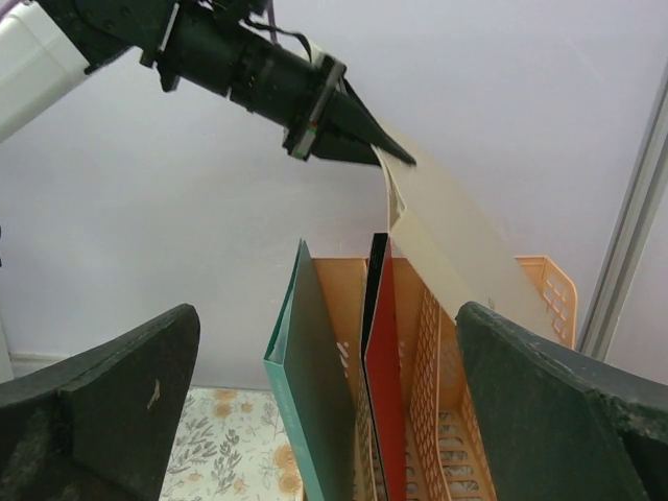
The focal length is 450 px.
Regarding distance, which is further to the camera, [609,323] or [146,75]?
[609,323]

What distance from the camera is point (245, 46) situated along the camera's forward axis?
0.340 m

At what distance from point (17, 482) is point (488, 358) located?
103mm

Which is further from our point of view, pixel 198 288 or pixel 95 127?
pixel 198 288

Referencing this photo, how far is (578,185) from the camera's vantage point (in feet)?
1.998

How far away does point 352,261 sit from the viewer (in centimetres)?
58.6

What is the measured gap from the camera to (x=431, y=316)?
0.557 m

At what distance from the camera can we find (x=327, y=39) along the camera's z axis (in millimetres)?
552

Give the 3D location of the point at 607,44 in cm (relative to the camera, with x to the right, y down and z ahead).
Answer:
(32.4, -24.4, 53.4)

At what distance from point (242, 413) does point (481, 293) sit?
52.8 cm

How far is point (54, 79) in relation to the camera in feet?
1.026

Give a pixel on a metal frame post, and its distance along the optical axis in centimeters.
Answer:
[650, 177], 57.4 centimeters

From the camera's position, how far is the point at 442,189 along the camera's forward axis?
370mm

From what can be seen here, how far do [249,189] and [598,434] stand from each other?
0.605 metres

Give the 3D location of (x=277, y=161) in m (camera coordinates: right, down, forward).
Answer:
(-0.078, -0.122, 0.621)

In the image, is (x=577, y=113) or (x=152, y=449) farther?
(x=577, y=113)

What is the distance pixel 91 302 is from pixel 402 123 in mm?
580

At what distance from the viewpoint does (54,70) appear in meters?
0.309
